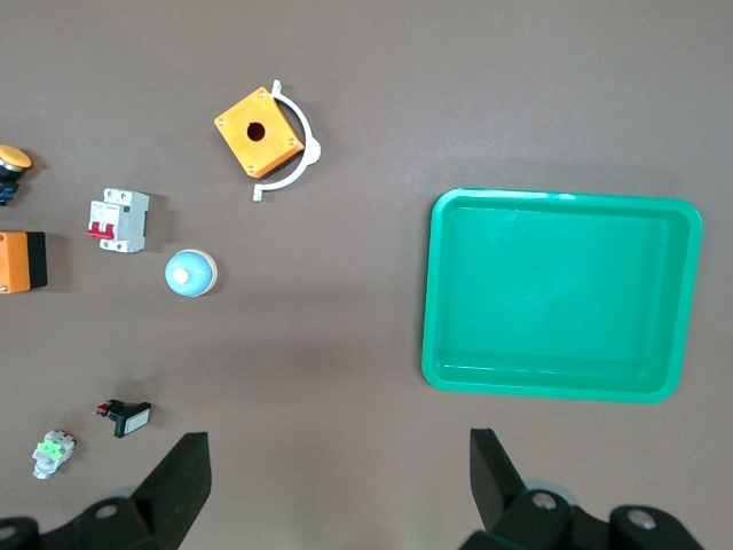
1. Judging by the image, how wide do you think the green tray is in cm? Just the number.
32
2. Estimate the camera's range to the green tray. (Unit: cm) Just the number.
58
